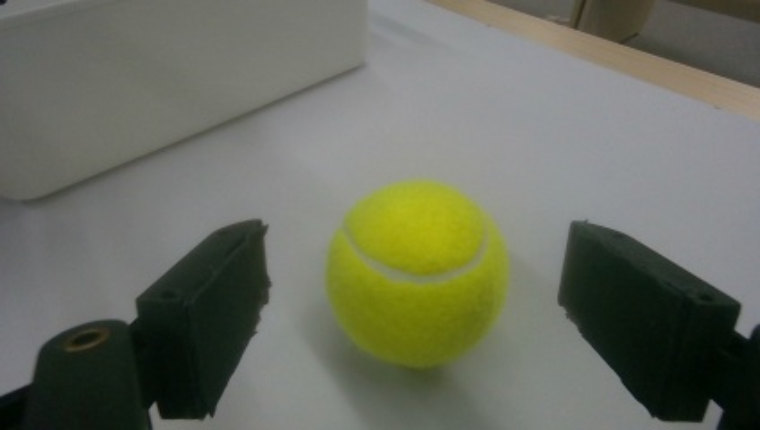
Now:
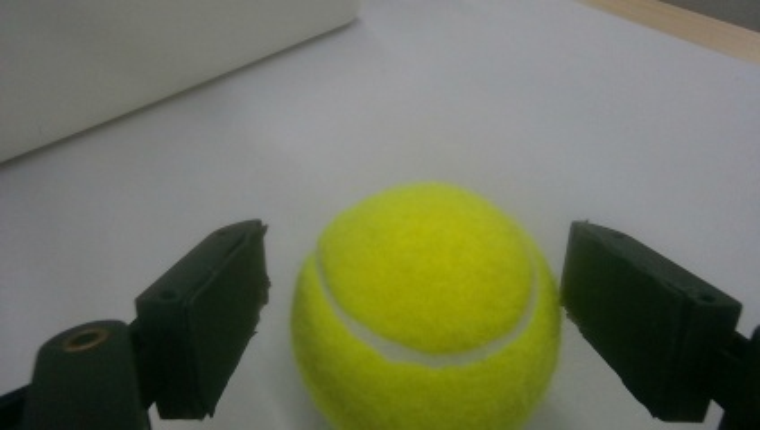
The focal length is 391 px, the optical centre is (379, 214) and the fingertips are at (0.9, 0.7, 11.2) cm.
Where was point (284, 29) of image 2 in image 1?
[305, 72]
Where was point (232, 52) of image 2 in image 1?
[263, 91]
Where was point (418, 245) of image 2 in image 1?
[410, 212]
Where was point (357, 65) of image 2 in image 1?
[365, 100]
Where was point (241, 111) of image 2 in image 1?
[270, 138]
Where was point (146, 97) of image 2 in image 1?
[193, 128]
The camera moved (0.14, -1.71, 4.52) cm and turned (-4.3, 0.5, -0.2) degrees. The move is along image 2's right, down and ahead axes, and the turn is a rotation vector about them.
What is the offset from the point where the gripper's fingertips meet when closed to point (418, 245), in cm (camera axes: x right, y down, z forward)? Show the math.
Same point in image 1: (410, 212)
Lens distortion: small
Corrected for the turn = (410, 212) rotated by (4.3, -0.5, 0.2) degrees = (407, 183)
Disparity in y = 183 − 245 = -62 px
Pixels from centre = 183 − 214 = -31 px
Depth = (focal length × move down − pixels from centre × move ahead) ÷ disparity = (391 × (-1.71) − (-31) × 4.52) ÷ (-62) = (-668.61 − (-140.12)) ÷ (-62) = -528.49 ÷ (-62) = 8.5 cm
Right of the camera = (x − centre x) × depth ÷ focal length = (418 − 379) × 8.5 ÷ 391 = 0.8 cm
Down from the camera = (y − centre y) × depth ÷ focal length = (245 − 214) × 8.5 ÷ 391 = 0.7 cm
From the fingertips = (right, down, depth) − fingertips = (0.8, 0.7, 8.5) − (0.9, 0.7, 11.2) = (-0.1, 0.0, -2.7) cm
If I closed now, would that point be between the fingertips? maybe
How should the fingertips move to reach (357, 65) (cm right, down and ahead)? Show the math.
Same point in image 1: (365, 100)
Lens distortion: small
Corrected for the turn = (365, 100) rotated by (4.3, -0.5, 0.2) degrees = (362, 67)
Disparity in x = 362 − 357 = 5 px, too small to triangulate
Depth by eye ≈ 23.8 cm
Right of the camera = (x − centre x) × depth ÷ focal length = (357 − 379) × 23.8 ÷ 391 = -1.3 cm
Down from the camera = (y − centre y) × depth ÷ focal length = (65 − 214) × 23.8 ÷ 391 = -9.1 cm
From the fingertips = (right, down, depth) − fingertips = (-1.3, -9.1, 23.8) − (0.9, 0.7, 11.2) = (-2.2, -9.8, 12.6) cm
If I closed now, would that point be between the fingertips? no
